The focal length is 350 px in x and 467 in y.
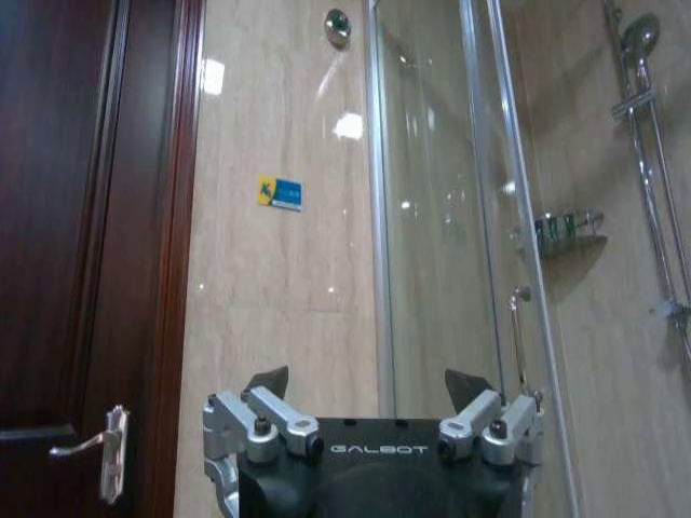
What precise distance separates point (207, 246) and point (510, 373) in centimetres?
70.1

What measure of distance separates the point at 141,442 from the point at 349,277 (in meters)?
0.578

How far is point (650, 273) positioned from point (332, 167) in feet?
3.551

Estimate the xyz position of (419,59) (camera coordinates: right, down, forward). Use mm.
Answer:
(211, -475, 1093)

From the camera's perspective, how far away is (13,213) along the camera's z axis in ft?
2.520

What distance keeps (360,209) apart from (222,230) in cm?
40.6

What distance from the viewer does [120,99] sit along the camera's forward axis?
0.913 metres

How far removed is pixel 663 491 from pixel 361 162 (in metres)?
1.200

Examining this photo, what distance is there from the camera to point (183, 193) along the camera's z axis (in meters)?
0.837

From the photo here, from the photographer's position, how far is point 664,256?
1.125 m

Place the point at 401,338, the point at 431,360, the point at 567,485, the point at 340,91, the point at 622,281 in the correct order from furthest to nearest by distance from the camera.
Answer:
the point at 622,281, the point at 340,91, the point at 401,338, the point at 431,360, the point at 567,485

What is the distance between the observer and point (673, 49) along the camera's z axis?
115.6 centimetres

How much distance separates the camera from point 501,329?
2.238 ft

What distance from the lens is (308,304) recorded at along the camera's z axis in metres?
0.944

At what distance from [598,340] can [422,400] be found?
77.5cm

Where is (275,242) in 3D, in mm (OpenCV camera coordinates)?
(-202, -42, 938)

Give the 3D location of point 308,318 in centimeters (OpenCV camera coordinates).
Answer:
(-11.6, 11.1, 93.6)

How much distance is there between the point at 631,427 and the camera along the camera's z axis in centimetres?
116.1

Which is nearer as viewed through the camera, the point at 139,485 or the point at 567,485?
the point at 567,485

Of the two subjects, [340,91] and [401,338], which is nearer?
[401,338]

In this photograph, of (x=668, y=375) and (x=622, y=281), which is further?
(x=622, y=281)

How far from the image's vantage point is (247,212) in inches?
36.16

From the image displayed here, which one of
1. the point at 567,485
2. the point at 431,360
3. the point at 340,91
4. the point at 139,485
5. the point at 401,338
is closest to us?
the point at 567,485
